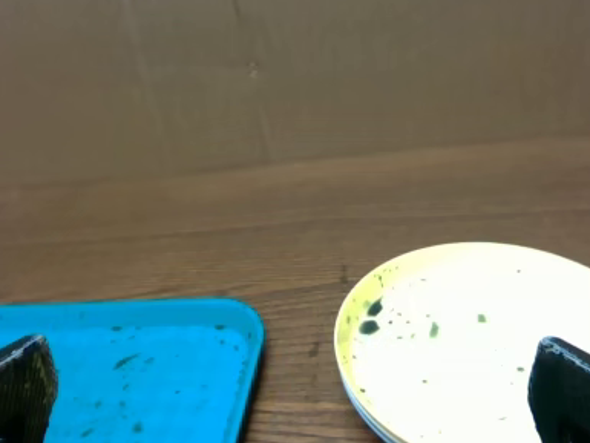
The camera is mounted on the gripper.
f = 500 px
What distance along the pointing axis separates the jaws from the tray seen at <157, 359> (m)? Roughly 0.202 m.
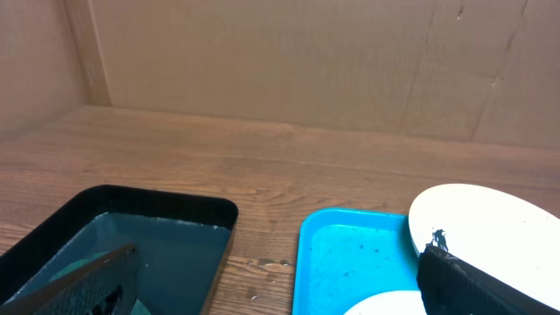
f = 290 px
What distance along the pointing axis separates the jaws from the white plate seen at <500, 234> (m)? Roughly 0.186 m.
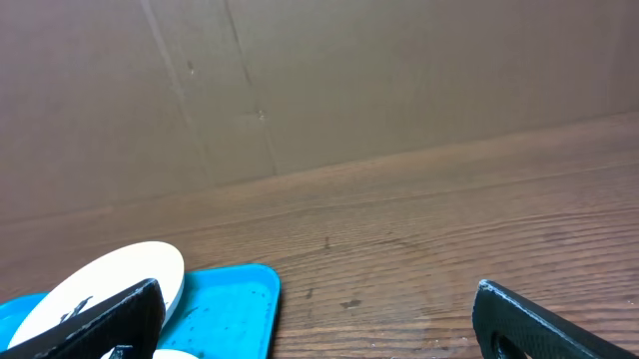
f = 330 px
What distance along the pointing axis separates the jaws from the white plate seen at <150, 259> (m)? Roughly 0.264 m.
